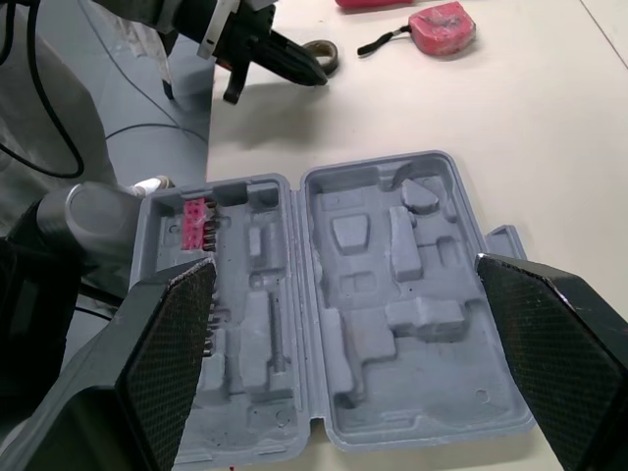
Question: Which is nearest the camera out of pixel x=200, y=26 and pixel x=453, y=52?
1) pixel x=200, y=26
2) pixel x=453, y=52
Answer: 1

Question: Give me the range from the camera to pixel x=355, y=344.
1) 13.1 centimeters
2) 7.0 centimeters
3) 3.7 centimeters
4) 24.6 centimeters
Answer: 4

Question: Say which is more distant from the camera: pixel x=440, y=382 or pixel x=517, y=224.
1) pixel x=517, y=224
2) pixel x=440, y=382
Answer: 1

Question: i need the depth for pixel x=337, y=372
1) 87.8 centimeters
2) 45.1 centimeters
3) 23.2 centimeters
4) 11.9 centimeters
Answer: 3

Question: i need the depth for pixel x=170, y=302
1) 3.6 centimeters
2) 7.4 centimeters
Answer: 2

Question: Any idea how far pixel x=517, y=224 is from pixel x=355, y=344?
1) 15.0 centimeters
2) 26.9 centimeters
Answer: 1

